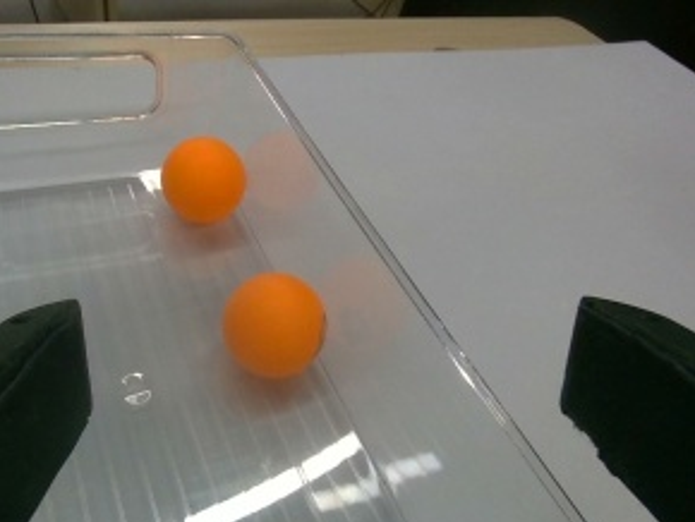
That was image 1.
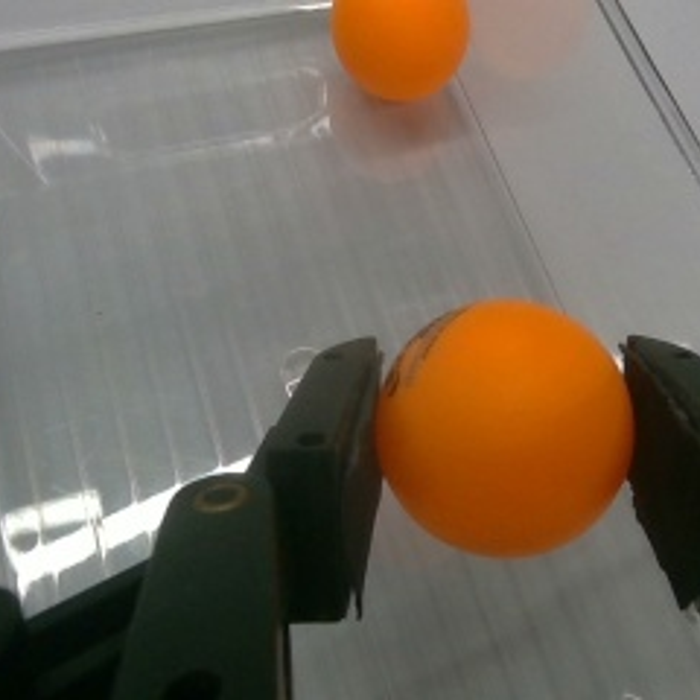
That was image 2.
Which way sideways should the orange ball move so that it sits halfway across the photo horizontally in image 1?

Right

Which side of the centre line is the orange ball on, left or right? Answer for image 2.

Right

